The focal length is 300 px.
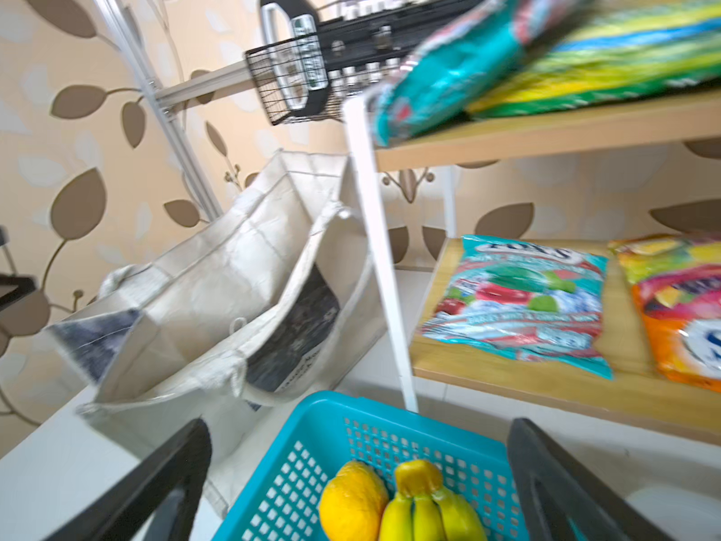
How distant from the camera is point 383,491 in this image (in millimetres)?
305

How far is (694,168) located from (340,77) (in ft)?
1.56

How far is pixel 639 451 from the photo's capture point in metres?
0.31

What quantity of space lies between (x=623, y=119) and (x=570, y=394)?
16.7cm

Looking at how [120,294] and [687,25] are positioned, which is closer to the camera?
[687,25]

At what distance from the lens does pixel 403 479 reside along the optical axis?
0.770 ft

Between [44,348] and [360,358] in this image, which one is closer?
[360,358]

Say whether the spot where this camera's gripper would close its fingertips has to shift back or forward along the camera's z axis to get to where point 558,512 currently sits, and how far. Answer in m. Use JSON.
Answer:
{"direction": "back", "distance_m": 0.030}

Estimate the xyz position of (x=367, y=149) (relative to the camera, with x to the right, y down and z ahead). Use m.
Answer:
(0.004, -0.060, 0.159)

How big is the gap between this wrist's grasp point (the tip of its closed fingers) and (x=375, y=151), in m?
0.13

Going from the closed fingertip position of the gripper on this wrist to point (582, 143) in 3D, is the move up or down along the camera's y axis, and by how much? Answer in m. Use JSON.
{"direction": "up", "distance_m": 0.098}

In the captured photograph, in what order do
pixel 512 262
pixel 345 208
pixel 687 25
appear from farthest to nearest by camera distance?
pixel 345 208
pixel 512 262
pixel 687 25

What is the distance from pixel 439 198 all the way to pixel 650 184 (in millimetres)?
299

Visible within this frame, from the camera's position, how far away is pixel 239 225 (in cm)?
42.1

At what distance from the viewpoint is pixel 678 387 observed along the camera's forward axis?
195mm

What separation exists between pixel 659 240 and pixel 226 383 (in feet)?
1.29

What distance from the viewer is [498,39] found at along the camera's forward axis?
0.382 ft

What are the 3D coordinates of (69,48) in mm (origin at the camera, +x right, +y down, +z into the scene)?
(-587, -418, 598)

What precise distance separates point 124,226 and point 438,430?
79.2 cm

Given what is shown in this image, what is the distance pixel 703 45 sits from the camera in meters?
0.10

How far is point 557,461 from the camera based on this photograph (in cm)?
6.9

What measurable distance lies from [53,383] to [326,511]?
26.71 inches

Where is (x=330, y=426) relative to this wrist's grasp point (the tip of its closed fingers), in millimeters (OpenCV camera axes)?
(-30, 107, 232)

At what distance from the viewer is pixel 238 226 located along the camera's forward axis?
420mm

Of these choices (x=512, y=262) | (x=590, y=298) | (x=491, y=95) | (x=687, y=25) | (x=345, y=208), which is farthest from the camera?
(x=345, y=208)

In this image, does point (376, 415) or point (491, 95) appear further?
point (376, 415)

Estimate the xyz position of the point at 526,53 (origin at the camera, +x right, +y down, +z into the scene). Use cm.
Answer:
(7.0, -8.6, 12.6)
